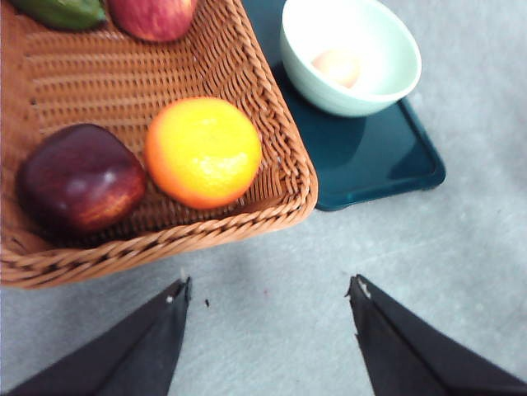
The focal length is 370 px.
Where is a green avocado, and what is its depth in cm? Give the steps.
Position in the image: (58, 14)
Edges: (28, 15), (104, 15)
Apparent span = 104 - 28 = 76 px
Actual span ≈ 5.7 cm
Distance from the camera = focal length * actual span / apparent span = 370 * 5.7 / 76 = 27.8 cm
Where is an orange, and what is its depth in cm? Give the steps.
Position in the image: (202, 144)
Edges: (153, 121), (251, 180)
Apparent span = sqrt((251 - 153)^2 + (180 - 121)^2) = 114 px
Actual span ≈ 7.2 cm
Distance from the camera = focal length * actual span / apparent span = 370 * 7.2 / 114 = 23.4 cm
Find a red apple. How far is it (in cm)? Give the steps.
Position in the image: (149, 20)
Edges: (114, 21), (191, 21)
Apparent span = 191 - 114 = 77 px
Actual span ≈ 6.2 cm
Distance from the camera = focal length * actual span / apparent span = 370 * 6.2 / 77 = 29.8 cm
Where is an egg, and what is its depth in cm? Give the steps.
Position in the image: (339, 65)
Edges: (324, 52), (356, 79)
Apparent span = sqrt((356 - 324)^2 + (79 - 52)^2) = 42 px
Actual span ≈ 4.4 cm
Distance from the camera = focal length * actual span / apparent span = 370 * 4.4 / 42 = 38.8 cm
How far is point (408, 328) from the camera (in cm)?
9.1
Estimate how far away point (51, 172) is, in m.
0.195
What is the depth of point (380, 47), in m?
0.393
